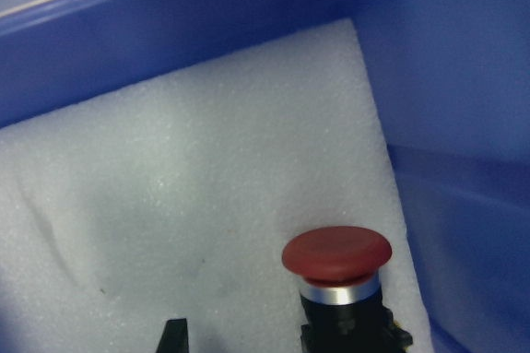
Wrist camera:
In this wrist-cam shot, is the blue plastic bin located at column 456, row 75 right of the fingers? yes
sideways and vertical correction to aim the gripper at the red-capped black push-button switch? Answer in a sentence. 22 mm to the right and 22 mm up should do it.
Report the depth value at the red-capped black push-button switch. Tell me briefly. 145 mm or so.
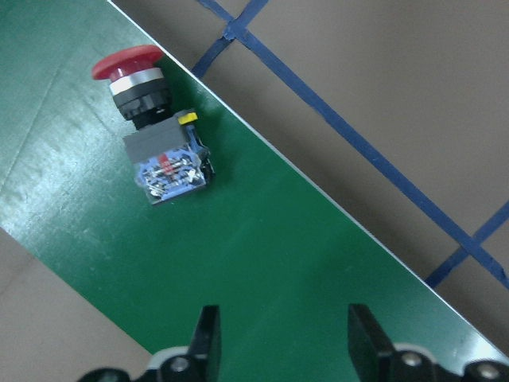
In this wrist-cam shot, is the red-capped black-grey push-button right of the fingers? no
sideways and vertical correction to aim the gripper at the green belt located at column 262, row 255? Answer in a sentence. 8 mm to the left and 12 mm up should do it.
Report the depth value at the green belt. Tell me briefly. 225 mm or so.
